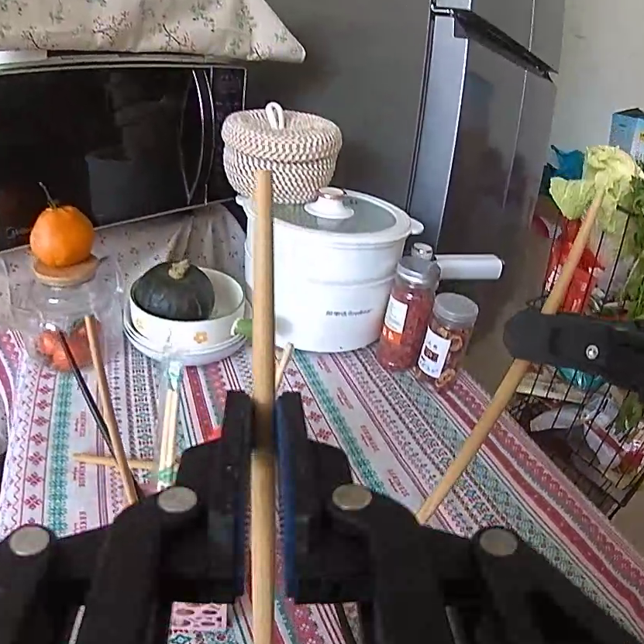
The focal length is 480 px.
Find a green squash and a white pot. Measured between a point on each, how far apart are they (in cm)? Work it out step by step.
Green squash: at (177, 289), depth: about 58.0 cm
White pot: at (341, 243), depth: about 56.1 cm
Difference in the image plane: about 20.6 cm
Depth difference = 58.0 - 56.1 = 1.9 cm
Total distance = sqrt(difference in the image plane^2 + depth difference^2) = sqrt(20.6^2 + 1.9^2) = 20.7 cm
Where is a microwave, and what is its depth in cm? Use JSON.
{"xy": [112, 135], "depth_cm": 64.5}
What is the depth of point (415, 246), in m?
0.71
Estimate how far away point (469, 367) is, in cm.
116.5
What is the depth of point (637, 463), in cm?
48.4
